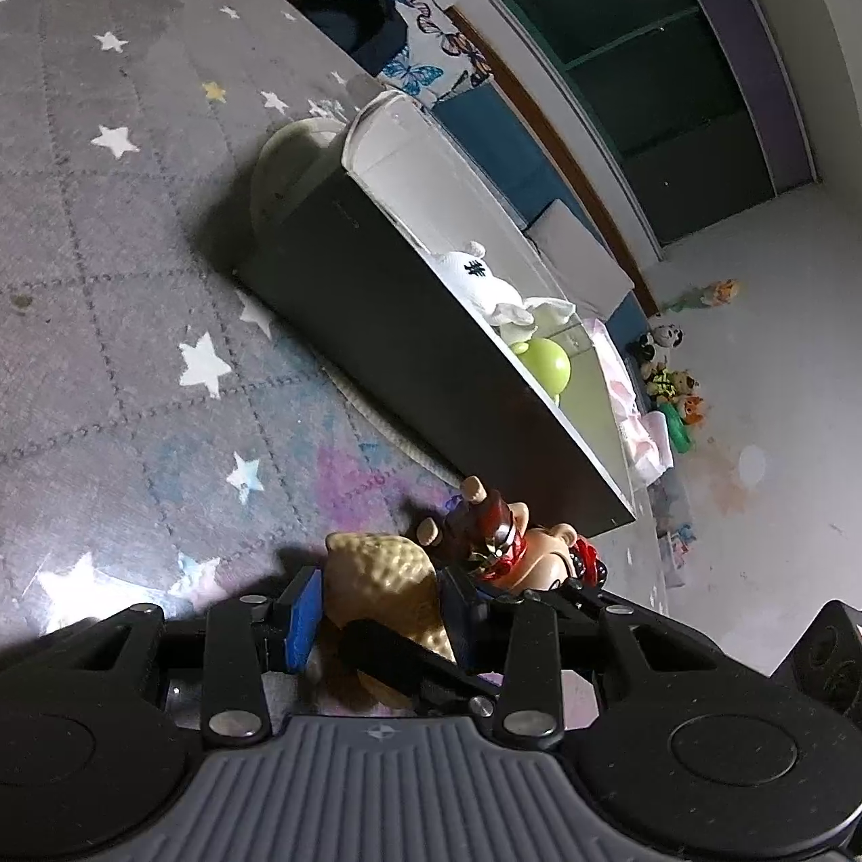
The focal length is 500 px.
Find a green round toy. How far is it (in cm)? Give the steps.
Position in the image: (547, 361)
Edges: (529, 339), (567, 386)
Size in the image = √((567 - 529)² + (386 - 339)²) = 60 px
Actual size ≈ 4.7 cm
Depth = focal length × actual size / size in the image = 500 × 4.7 / 60 = 39.2 cm
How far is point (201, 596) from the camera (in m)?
0.146
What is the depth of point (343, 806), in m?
0.046
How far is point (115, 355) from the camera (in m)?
0.148
